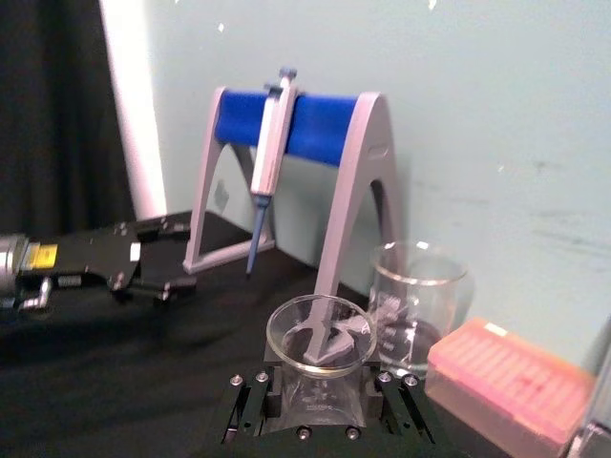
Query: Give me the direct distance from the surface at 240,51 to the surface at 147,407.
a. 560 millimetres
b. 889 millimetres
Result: a
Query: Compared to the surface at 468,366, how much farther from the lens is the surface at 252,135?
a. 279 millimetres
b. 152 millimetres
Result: b
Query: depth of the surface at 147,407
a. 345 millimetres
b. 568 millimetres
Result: a
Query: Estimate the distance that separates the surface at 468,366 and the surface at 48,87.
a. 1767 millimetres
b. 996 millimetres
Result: b
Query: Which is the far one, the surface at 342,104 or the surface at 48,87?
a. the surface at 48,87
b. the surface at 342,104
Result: a
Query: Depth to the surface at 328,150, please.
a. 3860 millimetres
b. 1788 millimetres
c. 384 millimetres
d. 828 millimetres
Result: c
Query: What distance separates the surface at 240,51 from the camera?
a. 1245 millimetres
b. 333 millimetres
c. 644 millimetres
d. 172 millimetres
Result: c
